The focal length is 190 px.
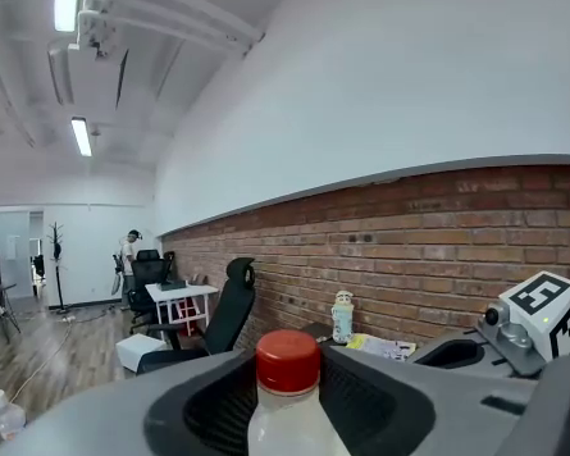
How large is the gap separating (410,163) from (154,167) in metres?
5.072

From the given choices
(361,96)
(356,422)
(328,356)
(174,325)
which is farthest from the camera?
(174,325)

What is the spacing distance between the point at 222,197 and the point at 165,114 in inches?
87.37

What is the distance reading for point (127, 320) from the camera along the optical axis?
2352mm

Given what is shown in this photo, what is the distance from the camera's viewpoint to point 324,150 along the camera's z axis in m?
0.815

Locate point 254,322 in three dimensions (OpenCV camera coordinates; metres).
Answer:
(-0.234, 0.707, 1.340)

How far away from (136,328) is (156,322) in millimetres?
349

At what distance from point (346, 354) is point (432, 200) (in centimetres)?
75.8

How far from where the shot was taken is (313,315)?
3.182 ft

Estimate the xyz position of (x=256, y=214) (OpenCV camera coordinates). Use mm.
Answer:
(-198, -97, 1363)

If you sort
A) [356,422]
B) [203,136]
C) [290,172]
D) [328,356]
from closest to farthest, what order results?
[356,422] → [328,356] → [290,172] → [203,136]

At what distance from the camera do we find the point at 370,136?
2.200 ft

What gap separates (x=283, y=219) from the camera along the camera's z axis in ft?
3.822

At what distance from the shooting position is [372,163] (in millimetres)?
666

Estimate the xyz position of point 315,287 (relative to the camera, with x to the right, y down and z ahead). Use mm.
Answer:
(163, 311, 975)

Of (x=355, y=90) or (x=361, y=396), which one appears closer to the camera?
(x=361, y=396)

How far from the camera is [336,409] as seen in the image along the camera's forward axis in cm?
7.4

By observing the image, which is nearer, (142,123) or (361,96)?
(361,96)

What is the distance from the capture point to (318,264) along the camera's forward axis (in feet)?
3.193

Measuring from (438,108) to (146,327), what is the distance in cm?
347.1

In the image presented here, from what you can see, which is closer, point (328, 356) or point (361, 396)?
point (361, 396)

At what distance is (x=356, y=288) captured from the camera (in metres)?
0.814
